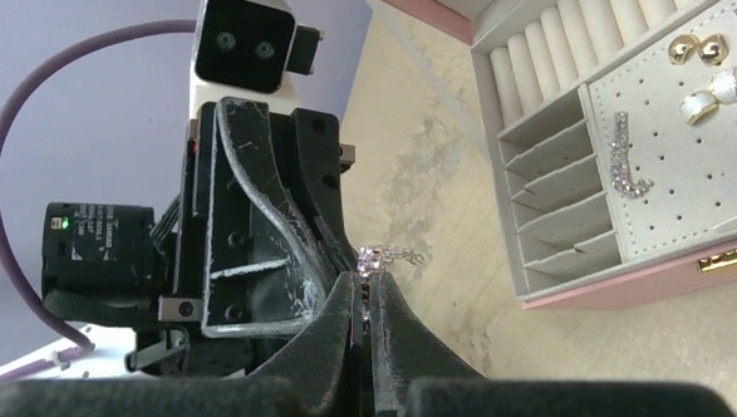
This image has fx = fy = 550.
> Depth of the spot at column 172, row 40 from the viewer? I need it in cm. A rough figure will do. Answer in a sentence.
The z-distance from the camera to the spot at column 172, row 40 is 60 cm.
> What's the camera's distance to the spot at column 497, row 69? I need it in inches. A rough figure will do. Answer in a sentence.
From the lens, the spot at column 497, row 69 is about 13 in away.
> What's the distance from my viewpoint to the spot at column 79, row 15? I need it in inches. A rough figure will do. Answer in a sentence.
The spot at column 79, row 15 appears at a camera distance of 22 in.
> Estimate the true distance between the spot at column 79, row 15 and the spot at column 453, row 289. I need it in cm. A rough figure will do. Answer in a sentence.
The spot at column 79, row 15 and the spot at column 453, row 289 sit about 46 cm from each other.
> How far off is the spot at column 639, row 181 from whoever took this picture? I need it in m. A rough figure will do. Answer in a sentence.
From where the picture was taken, the spot at column 639, row 181 is about 0.24 m away.
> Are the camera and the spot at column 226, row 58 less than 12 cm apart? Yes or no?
no
